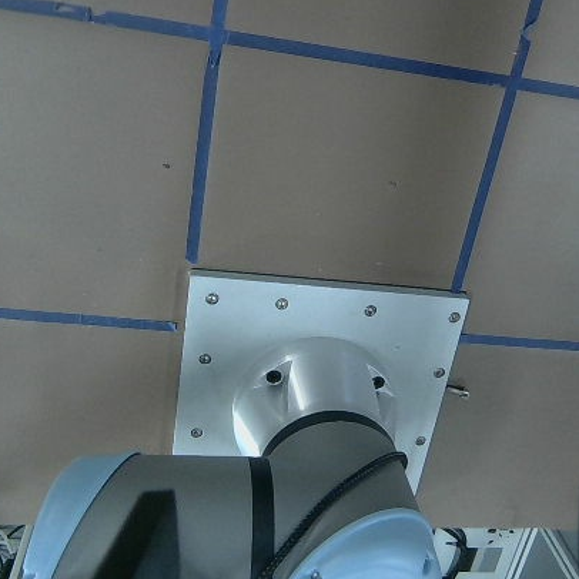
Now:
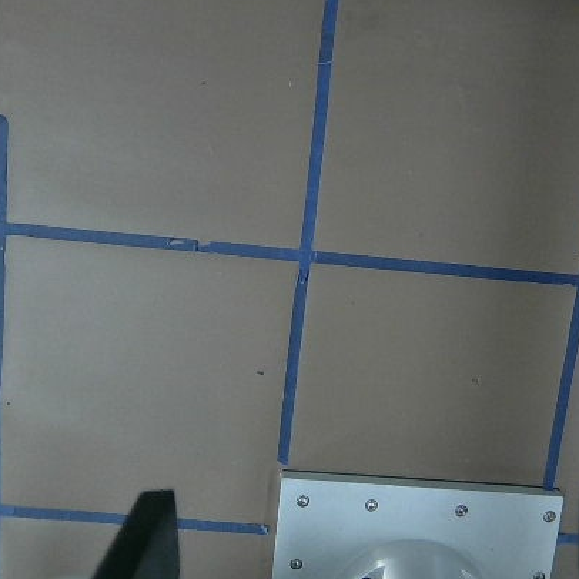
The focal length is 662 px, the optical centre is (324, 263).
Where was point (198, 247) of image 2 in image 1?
[92, 16]
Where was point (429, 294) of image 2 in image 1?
[352, 87]
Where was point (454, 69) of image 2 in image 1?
out of view
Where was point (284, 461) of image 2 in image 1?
[193, 259]
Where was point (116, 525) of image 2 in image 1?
[15, 321]
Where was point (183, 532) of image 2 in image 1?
[87, 328]
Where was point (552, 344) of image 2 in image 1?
[474, 148]
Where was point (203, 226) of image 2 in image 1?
out of view
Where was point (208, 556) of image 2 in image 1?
[115, 352]
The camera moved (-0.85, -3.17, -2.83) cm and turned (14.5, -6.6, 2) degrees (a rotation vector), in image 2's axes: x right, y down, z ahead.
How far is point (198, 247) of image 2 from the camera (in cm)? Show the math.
In image 1: (92, 16)
Lens distortion: small
Corrected for the turn = (92, 16) rotated by (-14.5, 6.6, -2) degrees = (180, 205)
Disparity in y = 205 - 247 = -42 px
Pixels from centre = 205 - 263 = -58 px
Depth = (focal length * move down - pixels from centre * move ahead) / disparity = (662 * (-3.17) - (-58) * (-2.83)) / (-42) = (-2098.54 - 164.14) / (-42) = -2262.68 / (-42) = 53.9 cm
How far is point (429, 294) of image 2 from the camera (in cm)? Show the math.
In image 1: (352, 87)
Lens distortion: small
Corrected for the turn = (352, 87) rotated by (-14.5, 6.6, -2) degrees = (424, 256)
Disparity in y = 256 - 294 = -38 px
Pixels from centre = 256 - 263 = -7 px
Depth = (focal length * move down - pixels from centre * move ahead) / disparity = (662 * (-3.17) - (-7) * (-2.83)) / (-38) = (-2098.54 - 19.81) / (-38) = -2118.35 / (-38) = 55.7 cm
